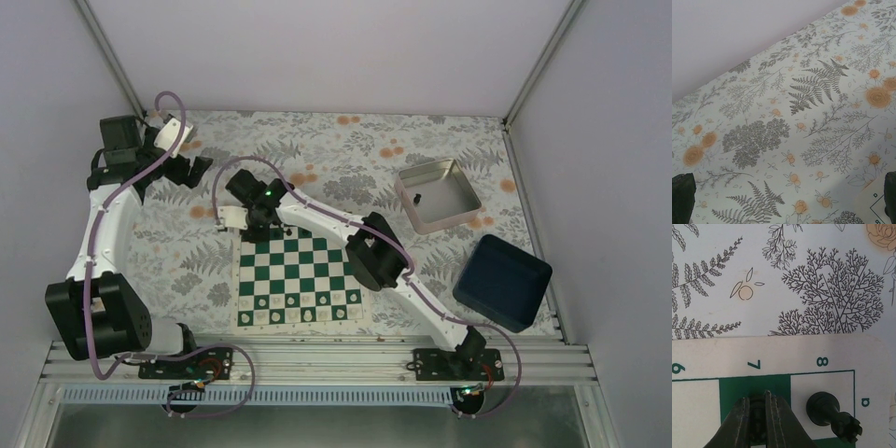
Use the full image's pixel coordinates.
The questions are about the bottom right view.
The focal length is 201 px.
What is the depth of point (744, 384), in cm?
10.3
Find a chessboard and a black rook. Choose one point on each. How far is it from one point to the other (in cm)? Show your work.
Chessboard: pixel (698, 355), depth ≈ 9.9 cm
Black rook: pixel (831, 413), depth ≈ 9.1 cm
Offset in the image plane ≈ 6.8 cm
Depth offset = 9.9 - 9.1 = 0.8 cm
Distance = sqrt(offset in the image plane^2 + depth offset^2) = sqrt(6.8^2 + 0.8^2) = 6.8 cm
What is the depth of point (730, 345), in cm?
10.1
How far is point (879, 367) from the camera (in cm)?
11.4
